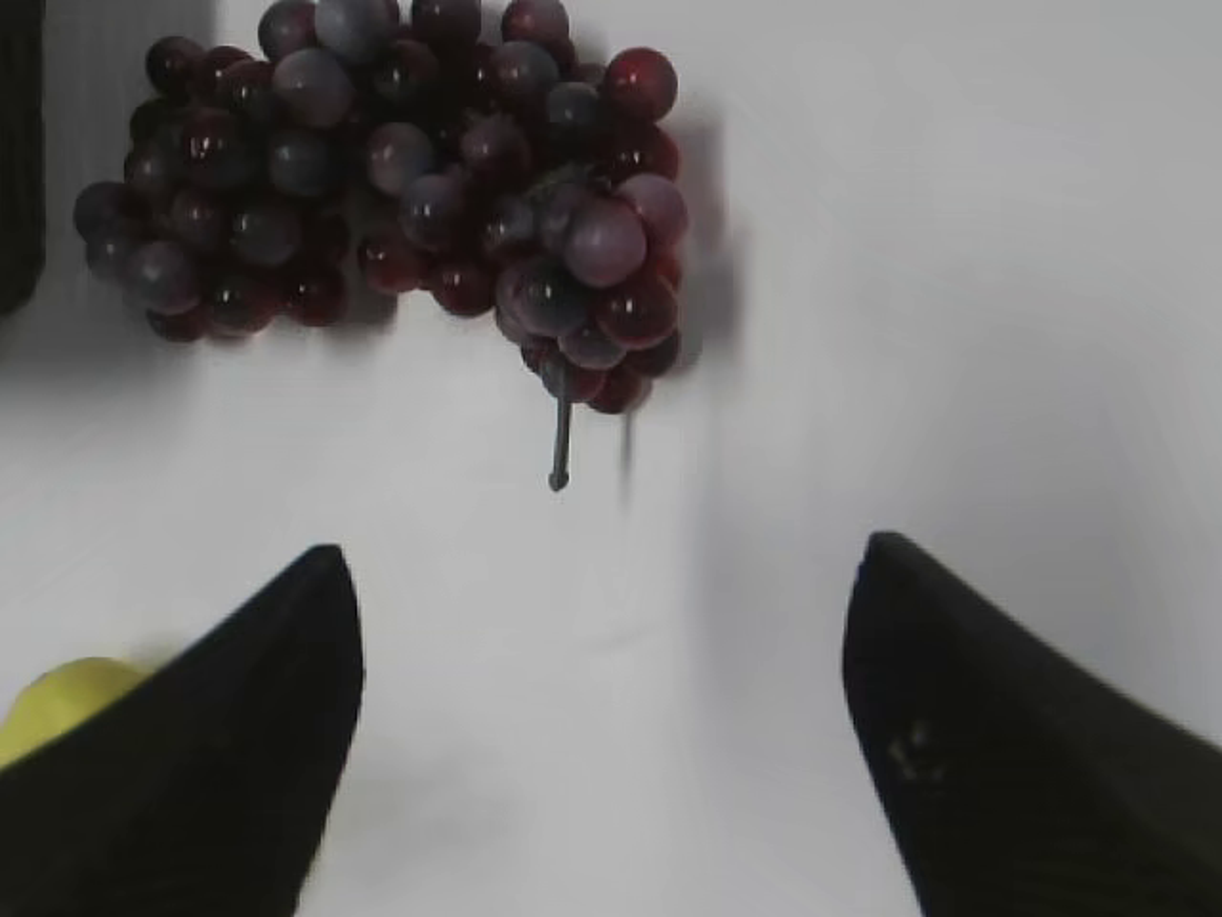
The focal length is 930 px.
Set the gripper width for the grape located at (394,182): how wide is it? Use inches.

I'd say 0.7 inches.

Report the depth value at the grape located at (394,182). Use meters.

0.229 meters from the camera.

